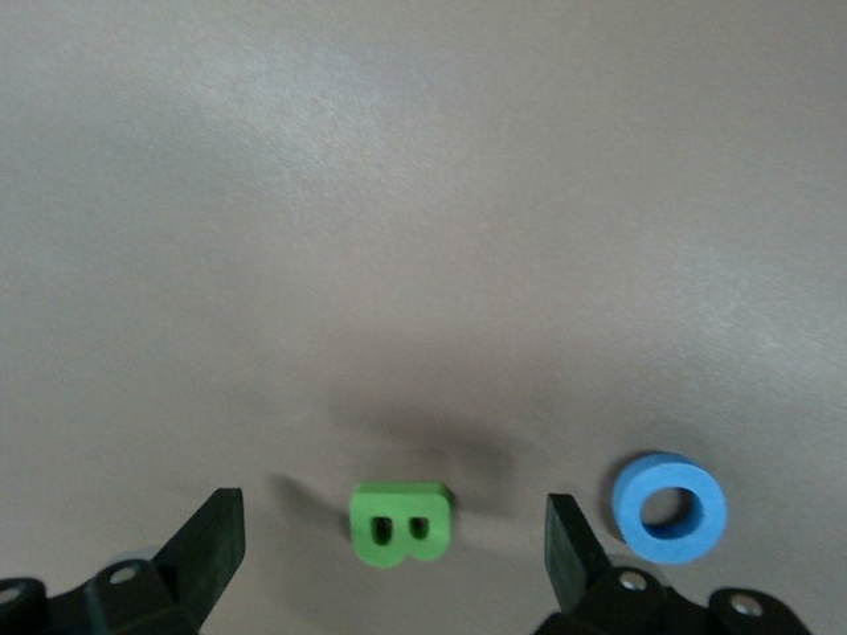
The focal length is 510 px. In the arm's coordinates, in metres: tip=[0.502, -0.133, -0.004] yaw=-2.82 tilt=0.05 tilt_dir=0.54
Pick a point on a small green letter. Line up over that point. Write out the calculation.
Small green letter: pixel (399, 519)
Spot straight below the gripper: (395, 517)
Gap right in the image ~ 0.002 m
Gap up in the image ~ 0.002 m
Image right, in the arm's axes = (cos(yaw), sin(yaw)) = (cos(-2.82), sin(-2.82)) = (-0.949, -0.316)
Image up, in the arm's axes = (-sin(yaw), cos(yaw)) = (0.316, -0.949)
Move = gap right * image right + gap up * image up = 0.002 * (-0.949, -0.316) + 0.002 * (0.316, -0.949) = (-0.001, -0.003) m
New position = tip + move = (0.502, -0.133) + (-0.001, -0.003) = (0.501, -0.136) m
Distance to move = sqrt((-0.001)**2 + (-0.003)**2) = 0.003 m
Lined up before moving (within 0.02 m)? 0.003 < 0.02, so yes
